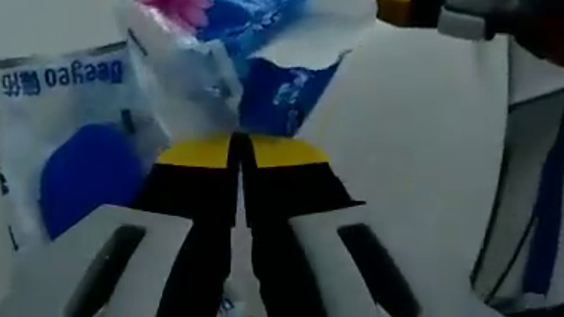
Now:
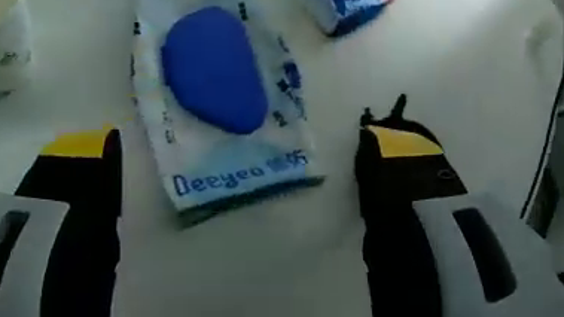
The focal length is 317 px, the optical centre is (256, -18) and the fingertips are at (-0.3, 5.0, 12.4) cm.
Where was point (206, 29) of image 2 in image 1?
[85, 158]
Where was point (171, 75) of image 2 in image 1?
[56, 233]
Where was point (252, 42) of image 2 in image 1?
[143, 159]
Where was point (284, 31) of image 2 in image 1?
[185, 135]
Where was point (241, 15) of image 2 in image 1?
[126, 127]
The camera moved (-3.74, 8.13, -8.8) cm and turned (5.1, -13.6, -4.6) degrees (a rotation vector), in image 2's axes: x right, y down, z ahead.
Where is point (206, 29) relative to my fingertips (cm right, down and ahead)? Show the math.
Match in image 1: (85, 158)
Lens distortion: too large to triangulate
Depth ≈ 24.7 cm
Right of the camera = (x - centre x) · depth / focal length = (206 - 256) · 24.7 / 317 = -3.9 cm
Down from the camera = (y - centre y) · depth / focal length = (29 - (-18)) · 24.7 / 317 = 3.7 cm
From the fingertips = (right, down, depth) - fingertips = (-3.9, 3.7, 24.7) - (-0.3, 5.0, 12.4) = (-3.6, -1.3, 12.3) cm
Between the fingers? no
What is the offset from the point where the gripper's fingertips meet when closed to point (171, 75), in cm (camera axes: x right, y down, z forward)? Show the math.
Match in image 1: (56, 233)
Lens distortion: too large to triangulate
Depth ≈ 21.3 cm
Right of the camera ≈ -6.0 cm
Down from the camera ≈ 6.6 cm
From the fingertips = (right, down, depth) - fingertips = (-6.0, 6.6, 21.3) - (-0.3, 5.0, 12.4) = (-5.7, 1.6, 8.9) cm
Between the fingers? no
